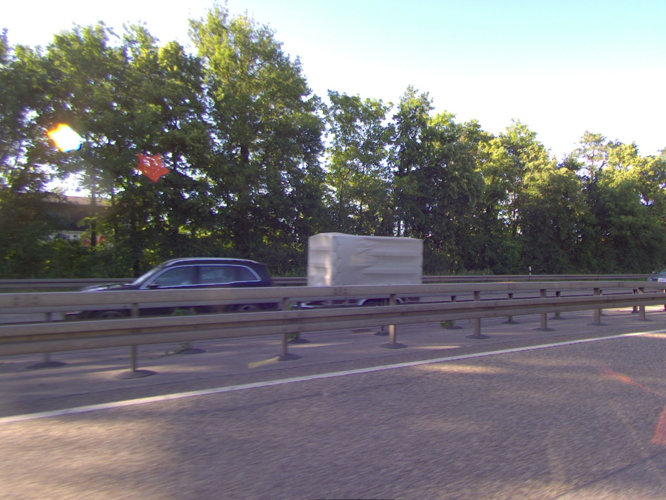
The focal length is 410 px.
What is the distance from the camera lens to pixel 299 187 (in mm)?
22698

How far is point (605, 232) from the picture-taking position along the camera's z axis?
124 ft

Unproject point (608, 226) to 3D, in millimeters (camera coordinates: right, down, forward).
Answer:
(24038, -1990, 34380)

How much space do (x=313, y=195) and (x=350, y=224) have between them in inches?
138

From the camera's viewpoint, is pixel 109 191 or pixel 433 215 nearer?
pixel 109 191

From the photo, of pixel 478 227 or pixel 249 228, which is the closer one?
pixel 249 228

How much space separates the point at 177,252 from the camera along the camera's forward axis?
21.1m

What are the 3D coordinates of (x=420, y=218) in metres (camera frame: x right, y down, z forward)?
(5.85, -2.00, 27.08)

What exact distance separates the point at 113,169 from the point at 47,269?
5581mm

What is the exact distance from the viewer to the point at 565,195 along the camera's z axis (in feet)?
116

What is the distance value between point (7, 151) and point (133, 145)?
5.37 metres

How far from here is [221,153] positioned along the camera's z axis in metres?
20.8

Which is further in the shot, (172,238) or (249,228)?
(249,228)

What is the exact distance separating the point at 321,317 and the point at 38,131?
18.1m

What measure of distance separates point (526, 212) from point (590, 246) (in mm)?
8899

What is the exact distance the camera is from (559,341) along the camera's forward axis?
23.0 feet

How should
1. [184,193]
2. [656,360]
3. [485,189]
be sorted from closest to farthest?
1. [656,360]
2. [184,193]
3. [485,189]

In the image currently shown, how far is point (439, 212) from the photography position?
92.1 feet

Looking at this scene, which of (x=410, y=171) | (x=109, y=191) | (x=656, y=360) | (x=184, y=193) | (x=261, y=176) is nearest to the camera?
(x=656, y=360)

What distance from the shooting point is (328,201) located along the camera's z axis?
27778 millimetres

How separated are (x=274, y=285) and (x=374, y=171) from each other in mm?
24413

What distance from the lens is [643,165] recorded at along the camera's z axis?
38.4 meters

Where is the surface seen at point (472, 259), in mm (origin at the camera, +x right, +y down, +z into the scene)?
(11241, 714, 32321)
